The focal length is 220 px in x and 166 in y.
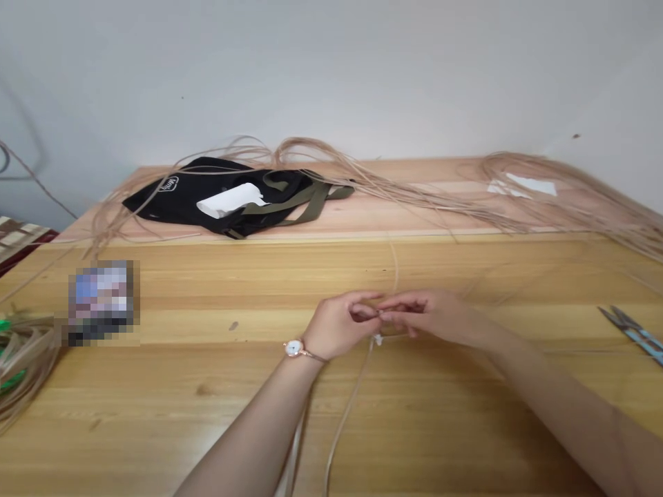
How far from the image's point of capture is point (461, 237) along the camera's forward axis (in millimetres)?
418

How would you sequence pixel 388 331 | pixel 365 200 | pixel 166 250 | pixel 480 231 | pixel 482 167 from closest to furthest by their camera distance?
pixel 388 331 < pixel 166 250 < pixel 480 231 < pixel 365 200 < pixel 482 167

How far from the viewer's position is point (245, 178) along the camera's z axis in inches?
19.99

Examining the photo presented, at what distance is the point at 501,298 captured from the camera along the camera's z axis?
32.8 centimetres

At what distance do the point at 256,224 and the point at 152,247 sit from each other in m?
0.20

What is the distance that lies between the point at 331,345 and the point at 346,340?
0.02m

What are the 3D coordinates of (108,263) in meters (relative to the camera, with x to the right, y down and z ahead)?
(-0.389, 0.035, 0.360)

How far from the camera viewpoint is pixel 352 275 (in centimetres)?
35.7

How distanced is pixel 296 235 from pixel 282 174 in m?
0.24

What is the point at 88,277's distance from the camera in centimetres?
35.5

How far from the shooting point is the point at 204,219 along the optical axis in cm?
43.4

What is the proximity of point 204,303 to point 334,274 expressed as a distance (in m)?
0.21

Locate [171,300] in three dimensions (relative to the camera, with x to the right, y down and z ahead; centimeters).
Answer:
(-24.9, 10.6, 32.5)

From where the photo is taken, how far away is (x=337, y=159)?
582 millimetres

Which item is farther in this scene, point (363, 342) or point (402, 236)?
point (402, 236)

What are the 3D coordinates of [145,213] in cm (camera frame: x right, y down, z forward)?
(-39.3, -9.9, 44.1)

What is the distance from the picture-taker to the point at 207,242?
15.74 inches

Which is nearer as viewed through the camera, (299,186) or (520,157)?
(299,186)

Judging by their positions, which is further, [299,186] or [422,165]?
[422,165]

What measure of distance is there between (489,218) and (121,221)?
0.75 metres

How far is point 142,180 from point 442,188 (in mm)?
747

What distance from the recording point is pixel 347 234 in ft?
1.38

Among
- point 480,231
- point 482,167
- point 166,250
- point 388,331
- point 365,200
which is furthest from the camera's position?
point 482,167
